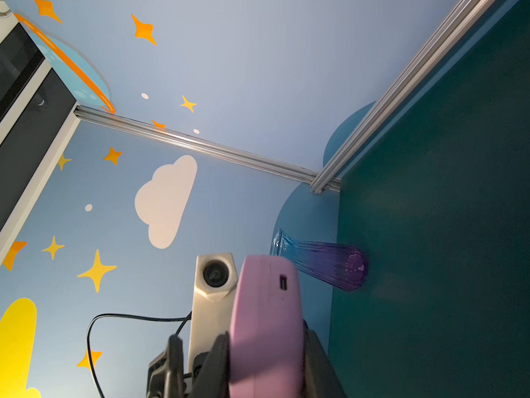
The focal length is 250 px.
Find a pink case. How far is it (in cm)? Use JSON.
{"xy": [268, 322], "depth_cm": 8.5}
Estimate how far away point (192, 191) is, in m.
0.83
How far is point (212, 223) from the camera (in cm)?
80.7
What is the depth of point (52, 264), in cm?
70.4
